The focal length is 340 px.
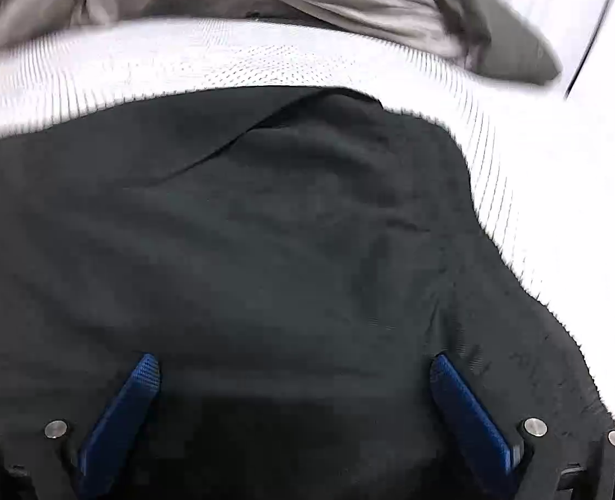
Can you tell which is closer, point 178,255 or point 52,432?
point 52,432

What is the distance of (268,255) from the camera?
5.14 inches

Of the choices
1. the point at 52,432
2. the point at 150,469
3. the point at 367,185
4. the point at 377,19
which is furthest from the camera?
the point at 377,19

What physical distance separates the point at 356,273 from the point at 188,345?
0.070 m

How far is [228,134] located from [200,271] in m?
0.083

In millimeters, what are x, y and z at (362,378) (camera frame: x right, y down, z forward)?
(19, 43, 106)

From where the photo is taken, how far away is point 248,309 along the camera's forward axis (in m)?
0.114

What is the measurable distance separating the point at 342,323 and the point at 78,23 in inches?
25.31

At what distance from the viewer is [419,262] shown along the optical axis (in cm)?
14.2

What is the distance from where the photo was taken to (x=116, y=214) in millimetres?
131

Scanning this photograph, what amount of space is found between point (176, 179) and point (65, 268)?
0.215ft

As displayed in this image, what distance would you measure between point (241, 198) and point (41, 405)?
11.8 centimetres

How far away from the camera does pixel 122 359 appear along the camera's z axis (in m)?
0.099

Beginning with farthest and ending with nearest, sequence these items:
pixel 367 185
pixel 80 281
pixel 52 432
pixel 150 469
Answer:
1. pixel 367 185
2. pixel 80 281
3. pixel 150 469
4. pixel 52 432

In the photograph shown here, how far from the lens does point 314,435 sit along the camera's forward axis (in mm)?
92

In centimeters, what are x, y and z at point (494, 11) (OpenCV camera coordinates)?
(31.9, -40.4, 39.9)

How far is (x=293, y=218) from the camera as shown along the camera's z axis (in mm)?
145

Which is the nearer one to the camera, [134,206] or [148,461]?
[148,461]

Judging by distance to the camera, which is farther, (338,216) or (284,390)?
(338,216)

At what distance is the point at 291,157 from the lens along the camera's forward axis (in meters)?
0.164

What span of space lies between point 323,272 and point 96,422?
0.096 meters

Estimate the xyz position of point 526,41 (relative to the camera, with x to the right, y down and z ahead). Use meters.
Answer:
(0.394, -0.373, 0.422)

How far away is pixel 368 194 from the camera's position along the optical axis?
0.158m
